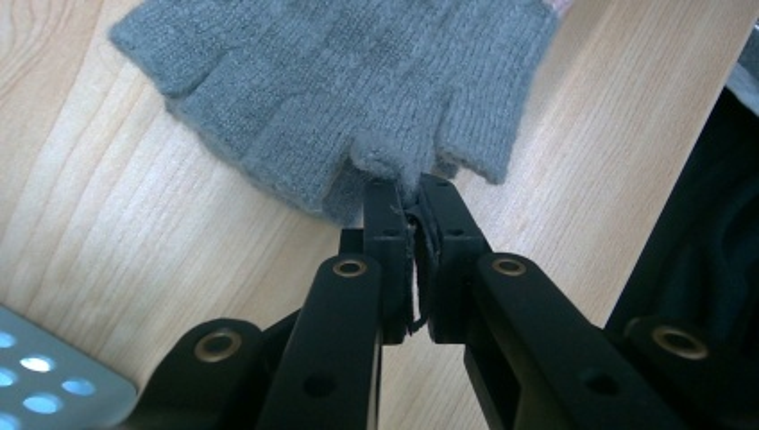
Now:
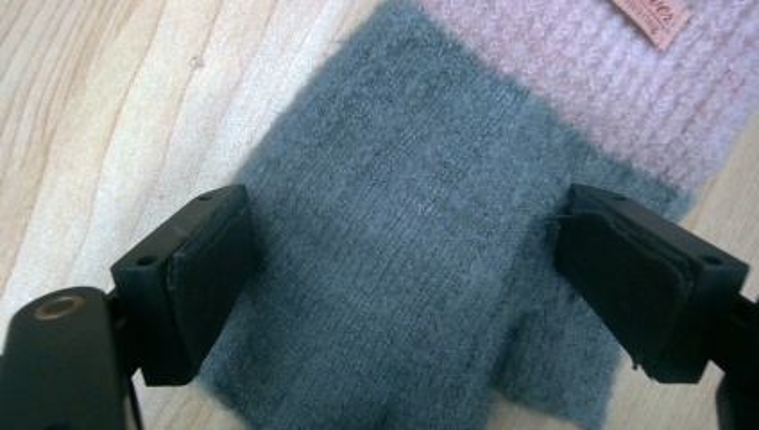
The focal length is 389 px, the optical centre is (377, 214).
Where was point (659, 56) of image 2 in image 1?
out of view
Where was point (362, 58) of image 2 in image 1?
out of view
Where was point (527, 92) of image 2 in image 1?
out of view
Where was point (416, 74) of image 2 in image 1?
out of view
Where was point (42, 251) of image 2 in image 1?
[101, 57]
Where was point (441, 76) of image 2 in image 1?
out of view
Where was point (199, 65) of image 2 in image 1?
out of view
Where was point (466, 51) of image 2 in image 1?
out of view
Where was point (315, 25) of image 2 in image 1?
out of view
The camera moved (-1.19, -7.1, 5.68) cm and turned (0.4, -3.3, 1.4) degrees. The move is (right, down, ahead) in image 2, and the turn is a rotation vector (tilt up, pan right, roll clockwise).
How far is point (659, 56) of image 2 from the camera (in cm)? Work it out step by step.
Same point in image 1: out of view, so can't triangulate
Estimated depth ~ 10.6 cm
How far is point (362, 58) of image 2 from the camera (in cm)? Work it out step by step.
Same point in image 1: out of view, so can't triangulate
Estimated depth ~ 10.6 cm
